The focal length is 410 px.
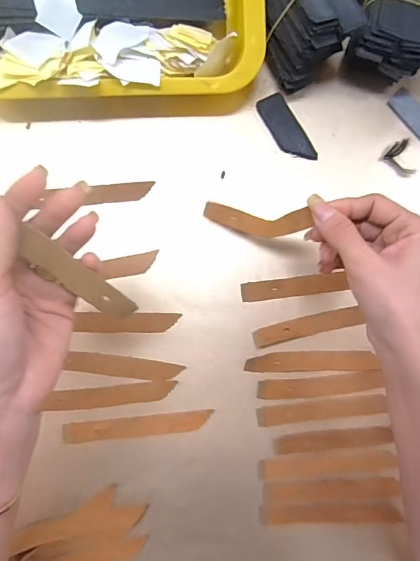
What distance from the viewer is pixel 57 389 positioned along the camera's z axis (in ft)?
1.125

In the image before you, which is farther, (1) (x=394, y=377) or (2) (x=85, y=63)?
(2) (x=85, y=63)

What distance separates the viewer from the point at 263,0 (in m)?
0.326

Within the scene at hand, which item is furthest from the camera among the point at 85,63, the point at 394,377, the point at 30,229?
the point at 85,63

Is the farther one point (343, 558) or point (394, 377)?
point (343, 558)

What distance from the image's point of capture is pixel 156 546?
0.348 m

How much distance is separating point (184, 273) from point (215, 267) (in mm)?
28

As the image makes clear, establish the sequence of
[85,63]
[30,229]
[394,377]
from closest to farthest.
[30,229] → [394,377] → [85,63]

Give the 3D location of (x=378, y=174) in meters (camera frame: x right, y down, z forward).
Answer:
(0.153, -0.097, 0.375)

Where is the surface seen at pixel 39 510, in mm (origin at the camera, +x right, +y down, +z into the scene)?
(-139, 187, 336)

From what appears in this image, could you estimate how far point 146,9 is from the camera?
0.335 m

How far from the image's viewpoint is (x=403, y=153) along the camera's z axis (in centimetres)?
37.7

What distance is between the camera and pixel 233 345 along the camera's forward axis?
36.1cm

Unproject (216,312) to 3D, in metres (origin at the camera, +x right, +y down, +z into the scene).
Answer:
(0.005, 0.028, 0.363)

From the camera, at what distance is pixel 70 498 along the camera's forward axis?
34.4cm

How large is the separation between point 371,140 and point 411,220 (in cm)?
13.0

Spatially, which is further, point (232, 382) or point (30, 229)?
point (232, 382)

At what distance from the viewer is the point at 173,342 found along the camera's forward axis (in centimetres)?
35.9

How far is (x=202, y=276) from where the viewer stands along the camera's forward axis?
0.364 metres

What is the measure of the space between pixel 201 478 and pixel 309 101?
13.58 inches

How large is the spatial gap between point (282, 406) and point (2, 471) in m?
0.222

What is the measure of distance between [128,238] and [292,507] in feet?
0.884

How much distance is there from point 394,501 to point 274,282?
21.2 cm
